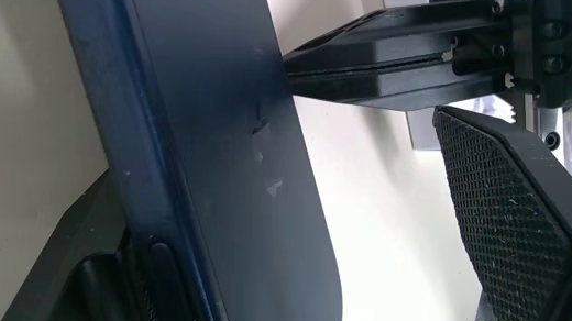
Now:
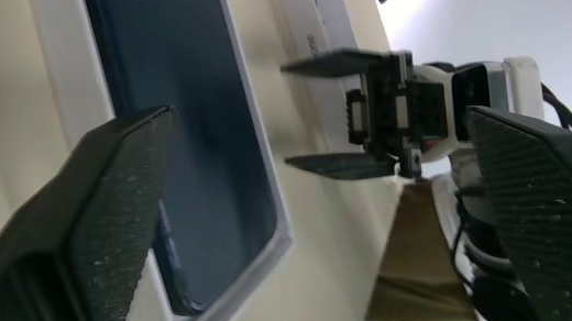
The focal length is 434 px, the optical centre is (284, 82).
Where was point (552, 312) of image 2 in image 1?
on the gripper
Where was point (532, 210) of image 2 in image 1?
on the gripper
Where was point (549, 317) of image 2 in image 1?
on the gripper
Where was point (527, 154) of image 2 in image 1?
on the gripper
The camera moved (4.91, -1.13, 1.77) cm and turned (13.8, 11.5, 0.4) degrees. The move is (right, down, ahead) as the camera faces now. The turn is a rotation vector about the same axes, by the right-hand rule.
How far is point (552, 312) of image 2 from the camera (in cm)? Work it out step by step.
In image 1: it moves with the camera, so can't triangulate
Depth by eye: about 7.1 cm
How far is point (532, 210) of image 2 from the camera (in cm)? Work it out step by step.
In image 1: it moves with the camera, so can't triangulate
Depth by eye: about 7.6 cm
